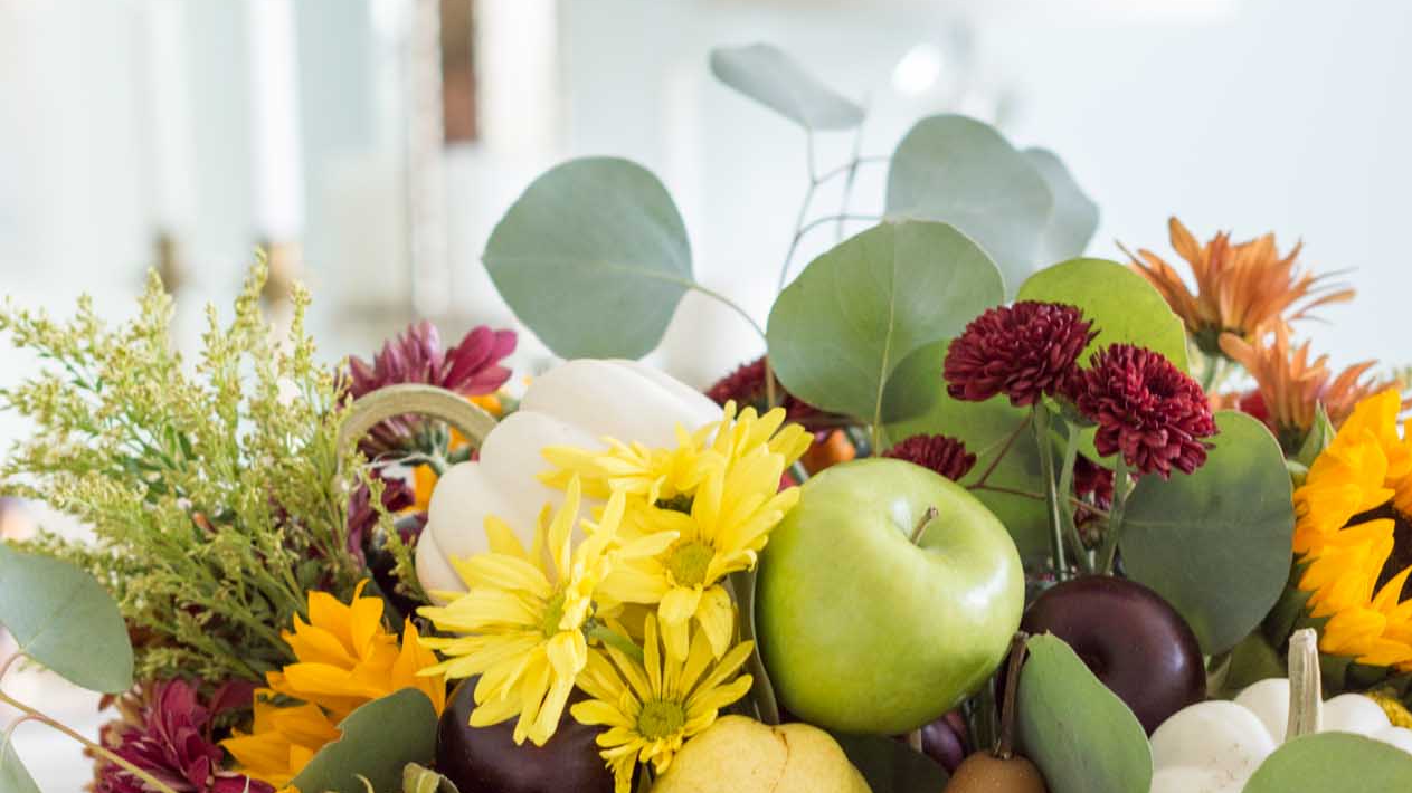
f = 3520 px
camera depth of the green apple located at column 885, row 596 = 91.6 centimeters
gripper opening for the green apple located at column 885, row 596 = 7.4 centimeters
